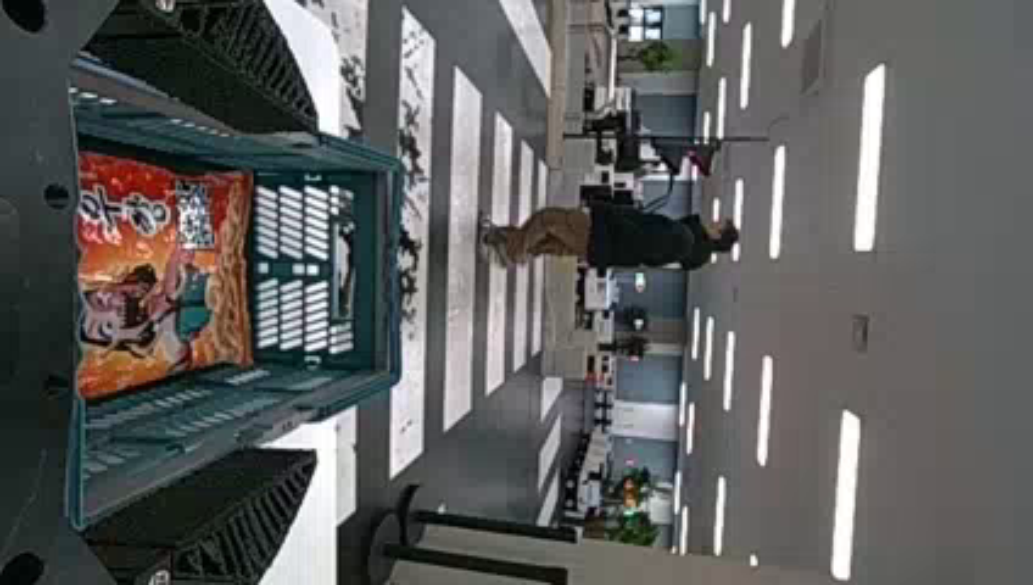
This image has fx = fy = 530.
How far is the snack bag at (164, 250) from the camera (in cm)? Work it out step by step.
Physical size ≈ 14.8 cm
Edge pixels: (164, 169), (164, 376)
Apparent size = 376 − 169 = 207 px
Distance from the camera = focal length × physical size / apparent size = 530 × 14.8 / 207 = 37.9 cm
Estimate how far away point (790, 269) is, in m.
5.48
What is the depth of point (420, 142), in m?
2.72
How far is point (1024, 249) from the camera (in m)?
2.20
